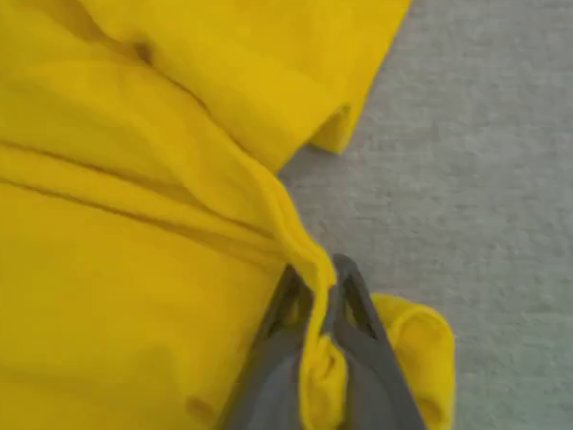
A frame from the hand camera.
Prompt: distance from camera to the spot at (414, 249), in inches? Number only.
Response: 3.7

Prompt: distance from camera to the spot at (126, 192), in inches? Number only.
Response: 4.3

Prompt: distance from camera to the spot at (498, 405), in inches? Number only.
Response: 3.3

Prompt: distance from camera to the spot at (268, 252), in inches? Number only.
Response: 4.0

Prompt: distance from camera to the spot at (137, 332), in inches? Number only.
Response: 4.0

Prompt: distance from camera to the spot at (231, 51), in inches? Number only.
Response: 4.1

